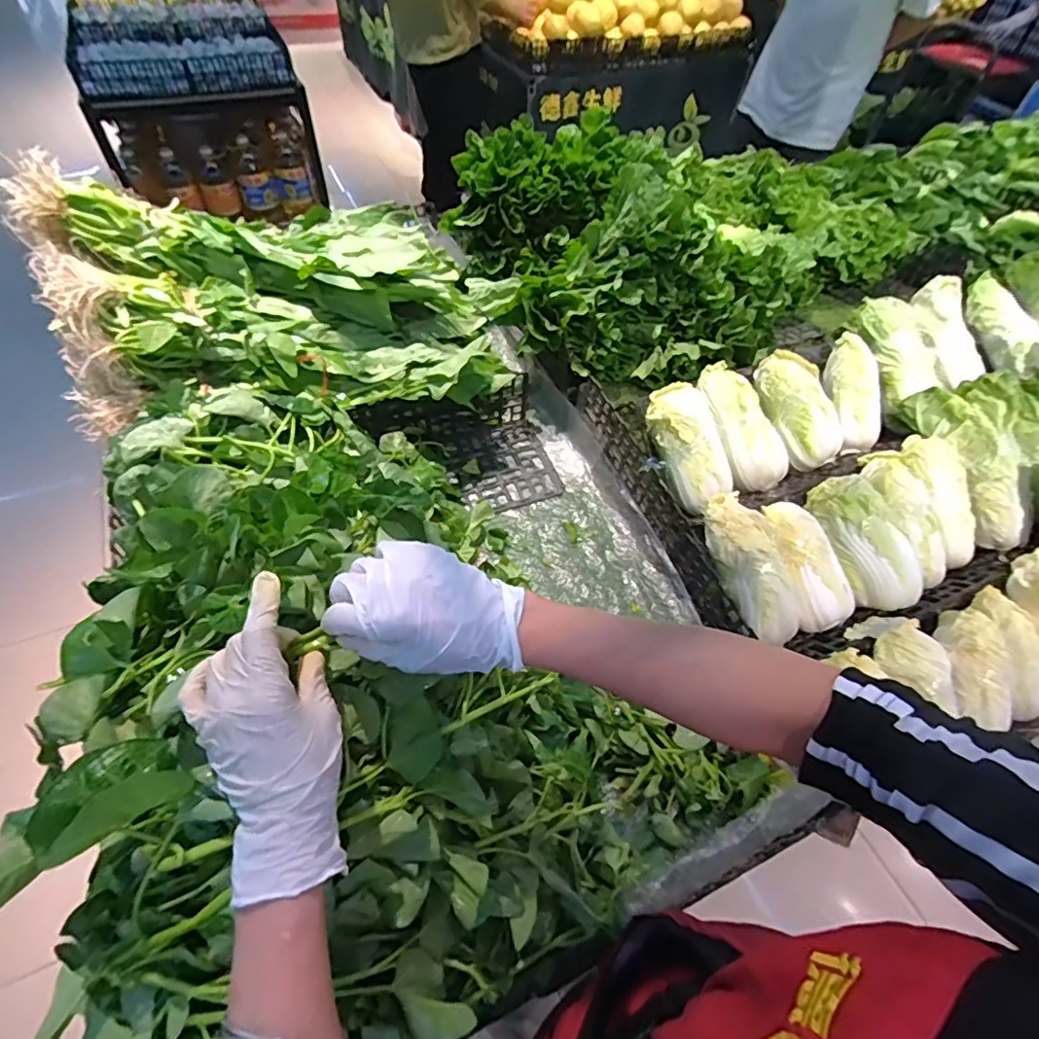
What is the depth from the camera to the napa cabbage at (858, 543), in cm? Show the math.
Opposite edges: (832, 477), (904, 609)
Actual span across the view ≈ 20.1 cm
Span in pixels = √((904 − 832)² + (609 − 477)²) = 150 px
Focal length ≈ 550 px
Depth = focal length × actual span ÷ span in pixels = 550 × 20.1 ÷ 150 = 73.7 cm
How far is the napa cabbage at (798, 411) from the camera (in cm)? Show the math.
Opposite edges: (775, 351), (824, 465)
Actual span across the view ≈ 19.8 cm
Span in pixels = √((824 − 775)² + (465 − 351)²) = 124 px
Depth = focal length × actual span ÷ span in pixels = 550 × 19.8 ÷ 124 = 87.8 cm
